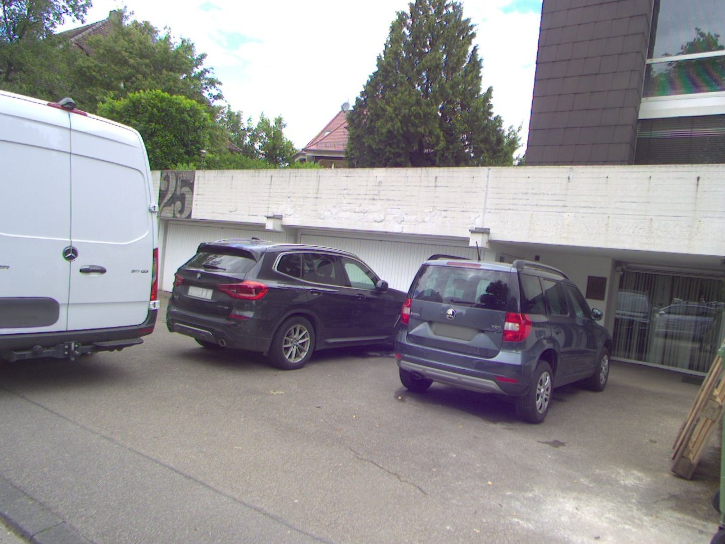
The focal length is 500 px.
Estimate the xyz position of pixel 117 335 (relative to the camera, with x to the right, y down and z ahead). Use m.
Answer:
(-2.46, 0.63, 5.30)

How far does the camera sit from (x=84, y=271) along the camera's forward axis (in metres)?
5.06

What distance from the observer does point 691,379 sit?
881 centimetres

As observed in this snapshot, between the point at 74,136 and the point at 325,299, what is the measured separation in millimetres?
3381

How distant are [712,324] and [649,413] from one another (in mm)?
4775

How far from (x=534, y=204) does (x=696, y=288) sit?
400 centimetres

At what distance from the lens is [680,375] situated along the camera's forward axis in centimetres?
909

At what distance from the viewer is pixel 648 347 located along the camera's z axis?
9911 millimetres

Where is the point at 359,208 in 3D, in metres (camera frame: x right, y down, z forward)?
(-0.05, -1.33, 10.99)

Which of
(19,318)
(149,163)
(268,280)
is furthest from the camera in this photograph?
(268,280)

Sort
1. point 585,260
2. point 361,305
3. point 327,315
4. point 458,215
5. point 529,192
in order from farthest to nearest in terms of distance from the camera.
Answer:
point 585,260 > point 458,215 > point 529,192 > point 361,305 > point 327,315

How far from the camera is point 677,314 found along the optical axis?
32.1 feet

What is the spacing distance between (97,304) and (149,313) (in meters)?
0.56

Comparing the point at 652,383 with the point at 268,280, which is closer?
the point at 268,280

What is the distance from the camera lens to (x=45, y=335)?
486 centimetres

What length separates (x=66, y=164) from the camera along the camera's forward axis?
16.4ft

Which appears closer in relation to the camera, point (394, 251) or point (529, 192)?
point (529, 192)

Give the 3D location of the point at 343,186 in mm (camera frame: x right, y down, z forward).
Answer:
(-402, -1813, 11284)

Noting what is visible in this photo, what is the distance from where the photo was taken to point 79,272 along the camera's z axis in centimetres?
503

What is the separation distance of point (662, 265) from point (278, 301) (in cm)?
795

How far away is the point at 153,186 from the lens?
5750mm

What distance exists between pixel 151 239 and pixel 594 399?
5.85 meters

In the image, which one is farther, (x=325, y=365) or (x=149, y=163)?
(x=325, y=365)
